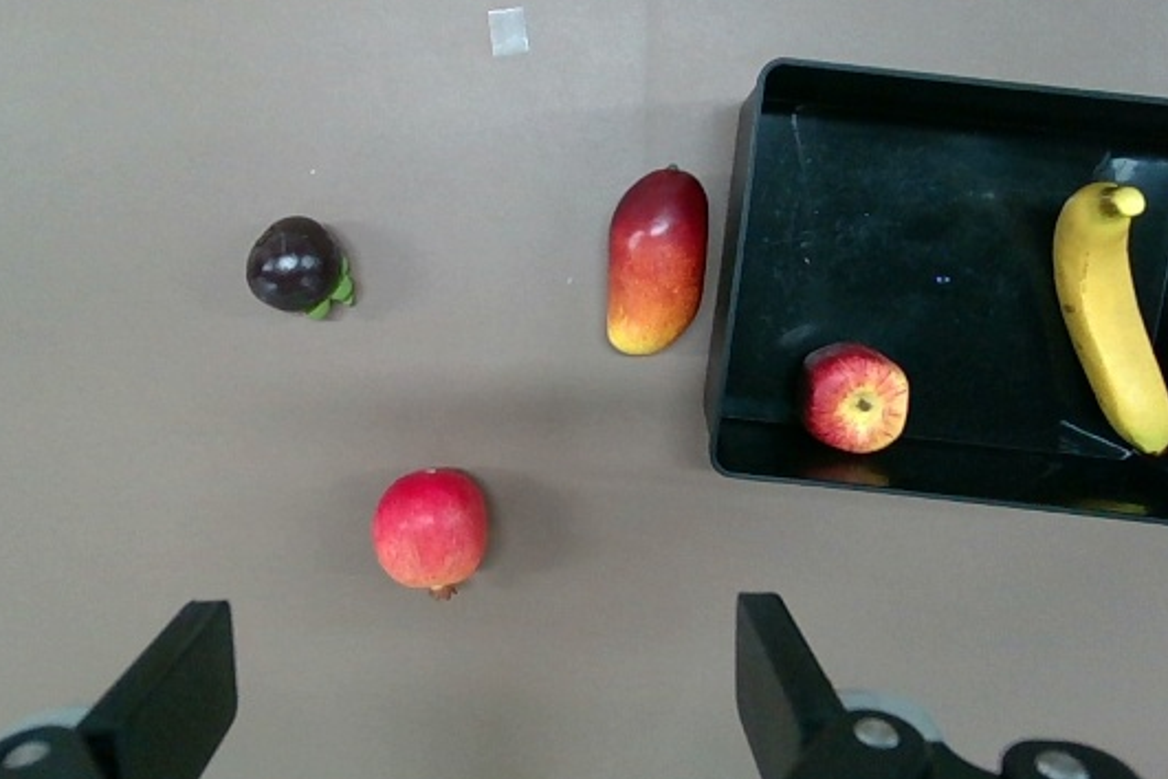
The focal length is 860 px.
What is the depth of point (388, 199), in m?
0.58
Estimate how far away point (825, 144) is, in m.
0.57
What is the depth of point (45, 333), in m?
0.61
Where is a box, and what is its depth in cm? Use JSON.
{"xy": [755, 419], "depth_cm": 59.6}
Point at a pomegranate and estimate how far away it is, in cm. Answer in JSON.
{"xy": [432, 527], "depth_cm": 55.0}
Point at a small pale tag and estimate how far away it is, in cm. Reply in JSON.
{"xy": [509, 31], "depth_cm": 56.7}
